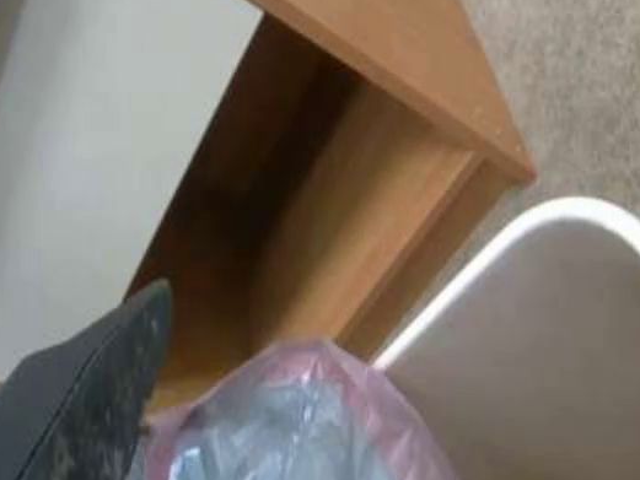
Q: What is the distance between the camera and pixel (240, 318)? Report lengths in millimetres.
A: 794
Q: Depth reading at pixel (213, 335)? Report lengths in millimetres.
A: 751
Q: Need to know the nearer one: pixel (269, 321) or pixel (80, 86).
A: pixel (80, 86)
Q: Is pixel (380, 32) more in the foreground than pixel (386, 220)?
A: yes
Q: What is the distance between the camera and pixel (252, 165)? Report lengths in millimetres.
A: 880
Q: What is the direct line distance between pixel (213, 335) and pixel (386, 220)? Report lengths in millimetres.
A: 263
